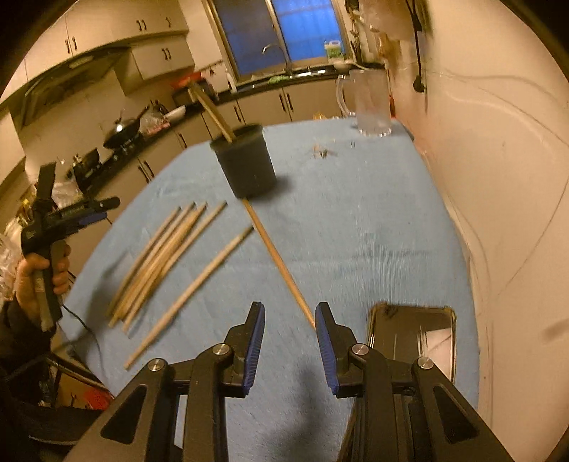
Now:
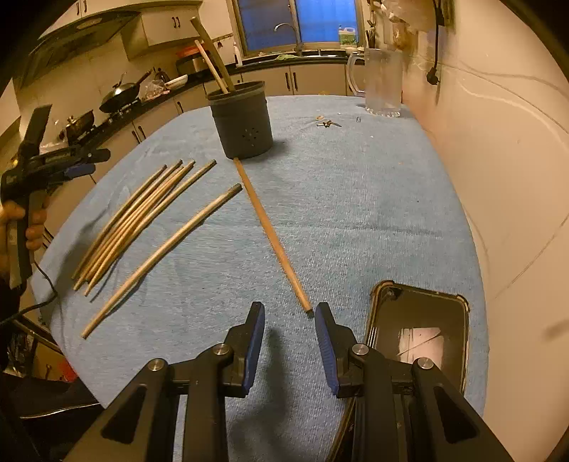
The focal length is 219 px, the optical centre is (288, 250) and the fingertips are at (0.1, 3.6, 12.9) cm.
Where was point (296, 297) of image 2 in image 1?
[308, 324]
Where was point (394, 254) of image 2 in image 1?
[388, 277]
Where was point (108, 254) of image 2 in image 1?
[139, 294]
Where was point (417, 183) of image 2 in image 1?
[409, 205]
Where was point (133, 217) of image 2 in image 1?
[158, 259]
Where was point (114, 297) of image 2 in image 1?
[152, 333]
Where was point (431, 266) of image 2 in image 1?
[422, 284]
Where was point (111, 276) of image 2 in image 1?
[146, 314]
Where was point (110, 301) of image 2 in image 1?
[148, 337]
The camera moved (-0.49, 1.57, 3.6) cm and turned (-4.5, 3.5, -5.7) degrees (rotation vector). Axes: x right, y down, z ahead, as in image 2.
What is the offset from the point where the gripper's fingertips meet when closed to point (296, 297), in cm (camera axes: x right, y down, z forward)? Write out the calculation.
Match in image 1: (308, 324)
Lens distortion: small
With the camera's turn undone = (308, 324) rotated by (4.5, -3.5, 5.7) degrees = (288, 306)
Disparity in y = 306 - 297 = 9 px, too small to triangulate
Depth by eye ≈ 15.0 cm
Right of the camera = (x - centre x) * depth / focal length = (296 - 288) * 15.0 / 219 = 0.5 cm
Down from the camera = (y - centre y) * depth / focal length = (297 - 250) * 15.0 / 219 = 3.2 cm
Offset = (right, down, depth) - fingertips = (0.5, 3.2, 15.0) - (0.1, 3.6, 12.9) = (0.4, -0.4, 2.1) cm
Between the fingers? no
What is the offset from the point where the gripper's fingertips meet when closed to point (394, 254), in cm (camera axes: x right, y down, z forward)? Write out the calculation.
Match in image 1: (388, 277)
Lens distortion: small
With the camera's turn undone = (388, 277) rotated by (4.5, -3.5, 5.7) degrees = (369, 268)
Disparity in x = 369 - 394 = -25 px
Pixels from centre = 369 - 288 = 81 px
Depth = (focal length * move right - pixels from centre * move ahead) / disparity = (219 * (-0.49) - 81 * 3.6) / (-25) = (-107.31 - 291.6) / (-25) = -398.91 / (-25) = 16.0 cm
Right of the camera ≈ 8.5 cm
Down from the camera ≈ 0.3 cm
Offset = (right, down, depth) - fingertips = (8.5, 0.3, 16.0) - (0.1, 3.6, 12.9) = (8.4, -3.3, 3.1) cm
Between the fingers? no
